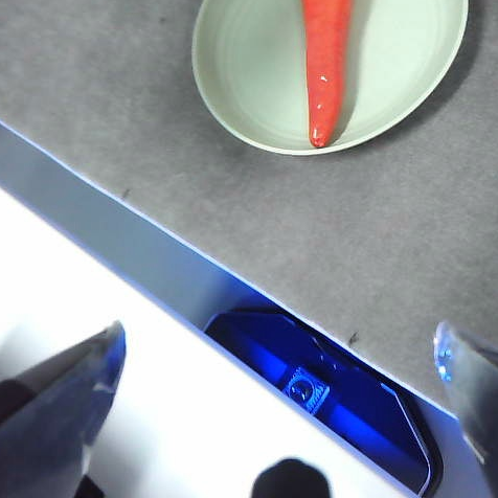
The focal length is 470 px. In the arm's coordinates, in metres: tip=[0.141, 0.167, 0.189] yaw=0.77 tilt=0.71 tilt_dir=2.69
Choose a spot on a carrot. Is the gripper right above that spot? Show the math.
Carrot: pixel (324, 12)
Where the gripper would land: (360, 365)
Gap right in the picture ≈ -0.010 m
Gap up in the picture ≈ 0.234 m
Picture right, in the arm's axes = (cos(yaw), sin(yaw)) = (cos(0.77), sin(0.77)) = (0.718, 0.696)
Picture up, in the arm's axes = (-sin(yaw), cos(yaw)) = (-0.696, 0.718)
Move = gap right × picture right + gap up × picture up = -0.010 × (0.718, 0.696) + 0.234 × (-0.696, 0.718) = (-0.170, 0.161) m
Target = tip + move = (0.141, 0.167) + (-0.170, 0.161) = (-0.029, 0.328) m
Distance to move = √((-0.170)² + 0.161²) = 0.234 m
Lined up (within 0.02 m)? 0.234 ≥ 0.02, so no
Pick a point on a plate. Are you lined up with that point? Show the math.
Plate: pixel (248, 47)
Where the gripper would land: (360, 365)
Gap right in the picture ≈ -0.080 m
Gap up in the picture ≈ 0.249 m
Picture right, in the arm's axes = (cos(yaw), sin(yaw)) = (cos(0.77), sin(0.77)) = (0.718, 0.696)
Picture up, in the arm's axes = (-sin(yaw), cos(yaw)) = (-0.696, 0.718)
Move = gap right × picture right + gap up × picture up = -0.080 × (0.718, 0.696) + 0.249 × (-0.696, 0.718) = (-0.231, 0.123) m
Target = tip + move = (0.141, 0.167) + (-0.231, 0.123) = (-0.090, 0.290) m
Distance to move = √((-0.231)² + 0.123²) = 0.262 m
Lined up (within 0.02 m)? 0.262 ≥ 0.02, so no
